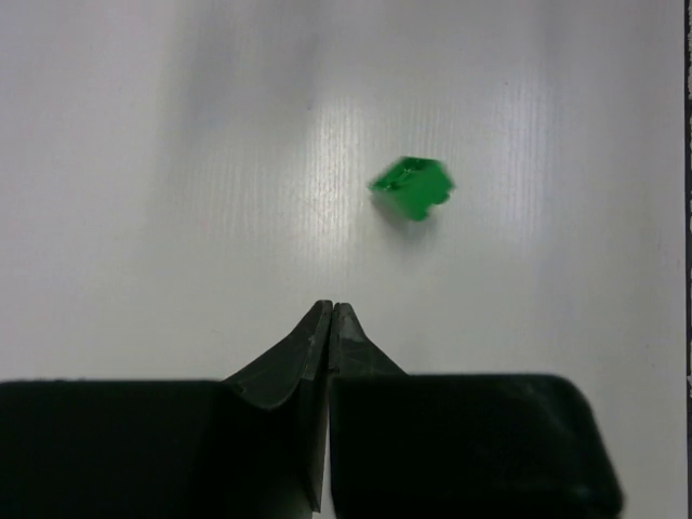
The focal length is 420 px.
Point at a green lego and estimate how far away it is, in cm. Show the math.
Location: (414, 184)
Opposite edges: (391, 206), (440, 163)
Size in the image = √((440 − 391)² + (206 − 163)²) = 65 px
Actual size ≈ 4.3 cm
Depth = focal length × actual size / size in the image = 420 × 4.3 / 65 = 27.8 cm
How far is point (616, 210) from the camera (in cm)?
28.6
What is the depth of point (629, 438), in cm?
27.7
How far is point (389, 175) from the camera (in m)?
0.280
